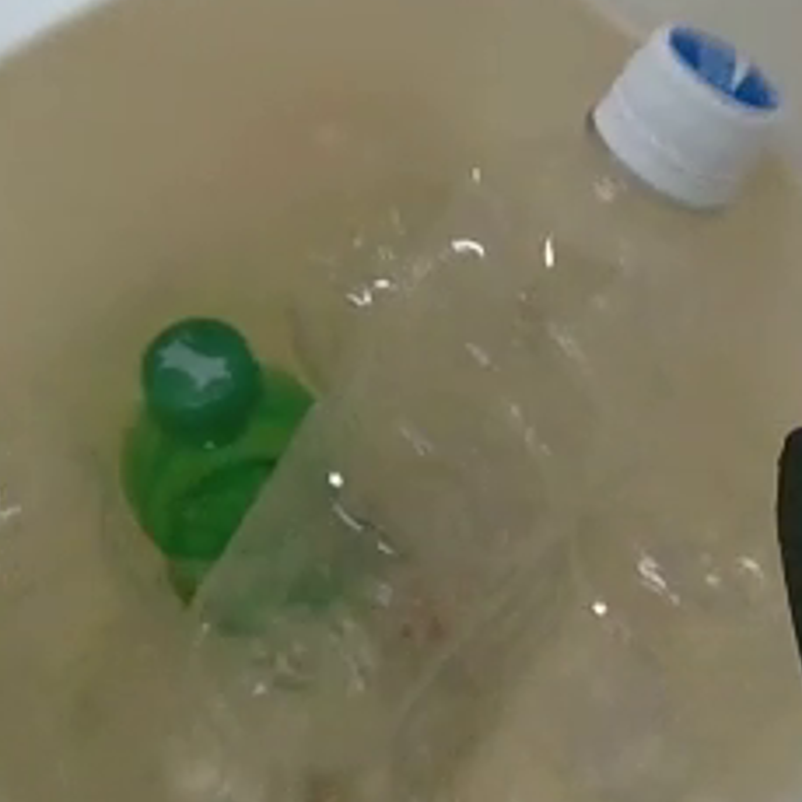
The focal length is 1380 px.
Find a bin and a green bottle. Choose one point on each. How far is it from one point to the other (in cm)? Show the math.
Bin: pixel (145, 166), depth ≈ 32.7 cm
Green bottle: pixel (215, 418), depth ≈ 35.5 cm
Difference across the image ≈ 6.4 cm
Depth difference = 35.5 − 32.7 = 2.8 cm
Distance = √(difference across the image² + depth difference²) = √(6.4² + 2.8²) = 7.0 cm
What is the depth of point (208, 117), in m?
0.327
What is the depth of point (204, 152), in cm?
33.5
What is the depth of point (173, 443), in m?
0.366
